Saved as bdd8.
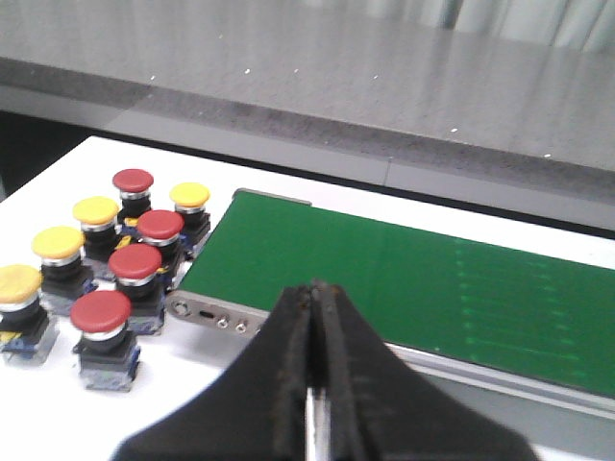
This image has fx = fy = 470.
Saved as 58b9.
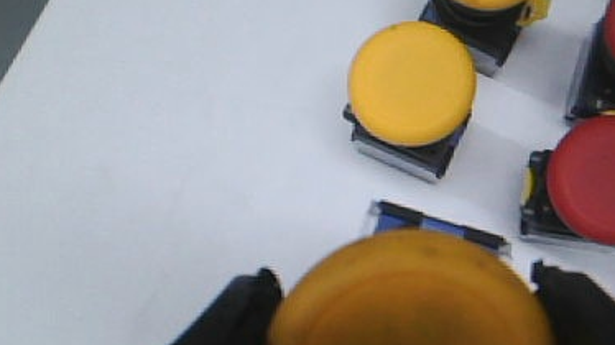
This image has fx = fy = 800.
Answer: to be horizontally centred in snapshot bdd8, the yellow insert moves right.
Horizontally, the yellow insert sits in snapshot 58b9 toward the right.
